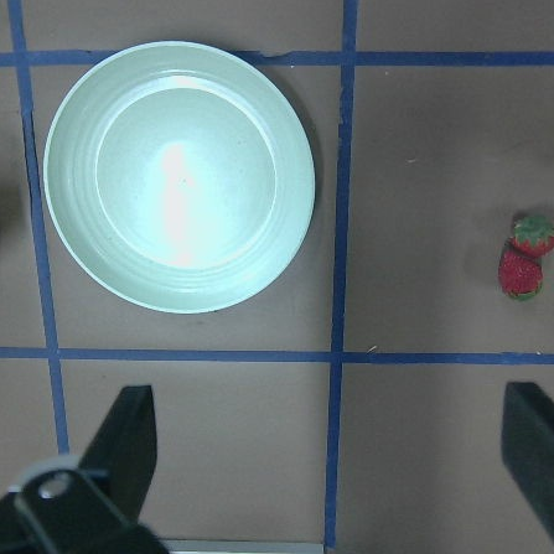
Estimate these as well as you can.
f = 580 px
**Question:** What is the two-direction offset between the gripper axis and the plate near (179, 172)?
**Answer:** left by 9.9 cm / up by 4.1 cm

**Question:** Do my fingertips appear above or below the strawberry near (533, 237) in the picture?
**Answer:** below

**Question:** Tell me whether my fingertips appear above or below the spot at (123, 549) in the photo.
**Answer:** above

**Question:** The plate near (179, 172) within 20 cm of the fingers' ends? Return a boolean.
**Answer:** false

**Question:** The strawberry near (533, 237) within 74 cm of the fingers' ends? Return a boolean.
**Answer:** true

